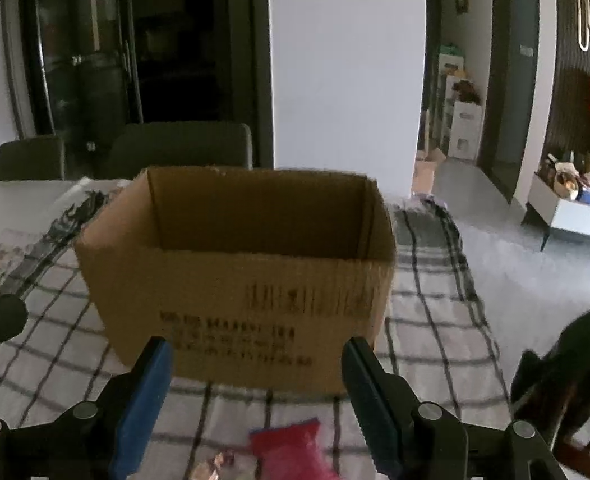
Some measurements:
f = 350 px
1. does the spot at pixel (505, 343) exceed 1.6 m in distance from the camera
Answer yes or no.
no
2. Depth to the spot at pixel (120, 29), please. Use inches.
49.8 in
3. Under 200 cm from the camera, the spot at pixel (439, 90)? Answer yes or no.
no
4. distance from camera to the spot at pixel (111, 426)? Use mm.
62 mm
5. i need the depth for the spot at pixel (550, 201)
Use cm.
170.3 cm
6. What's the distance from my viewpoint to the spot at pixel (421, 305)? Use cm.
38.6 cm
